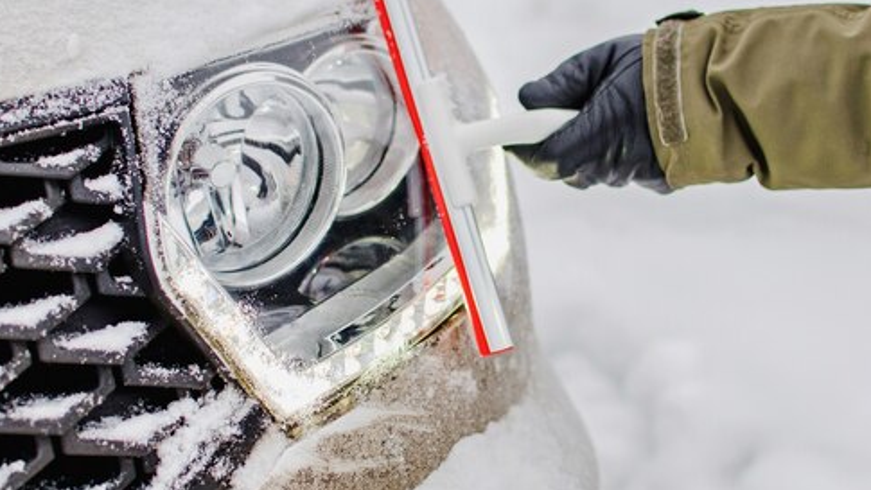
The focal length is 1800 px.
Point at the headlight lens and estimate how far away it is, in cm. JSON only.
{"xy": [297, 216], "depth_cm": 121.2}
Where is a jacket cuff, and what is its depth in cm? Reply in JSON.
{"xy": [690, 105], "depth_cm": 128.1}
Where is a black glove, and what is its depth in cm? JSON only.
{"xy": [597, 121], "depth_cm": 130.9}
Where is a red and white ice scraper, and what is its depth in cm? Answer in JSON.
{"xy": [453, 149], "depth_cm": 124.6}
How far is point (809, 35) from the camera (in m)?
1.25
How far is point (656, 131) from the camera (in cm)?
130.1
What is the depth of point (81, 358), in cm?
107.8
